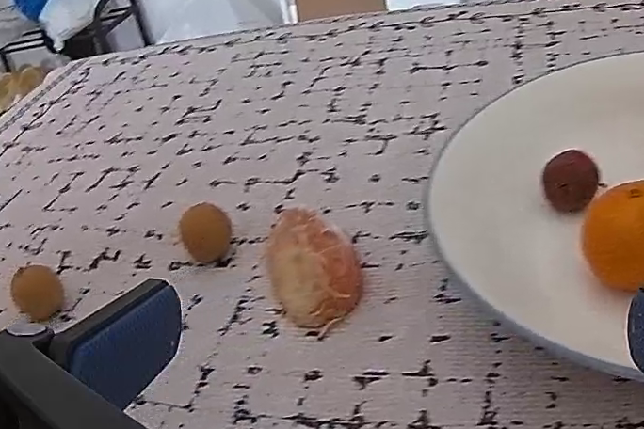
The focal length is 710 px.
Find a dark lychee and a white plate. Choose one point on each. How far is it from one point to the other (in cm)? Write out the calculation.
Dark lychee: pixel (569, 182), depth: about 28.2 cm
White plate: pixel (474, 146), depth: about 29.8 cm
Gap in the image plane: about 4.0 cm
Depth gap = 29.8 - 28.2 = 1.6 cm
Total distance = sqrt(gap in the image plane^2 + depth gap^2) = sqrt(4.0^2 + 1.6^2) = 4.3 cm
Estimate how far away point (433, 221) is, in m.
0.247
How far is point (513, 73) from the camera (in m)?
0.418
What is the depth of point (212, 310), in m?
0.283
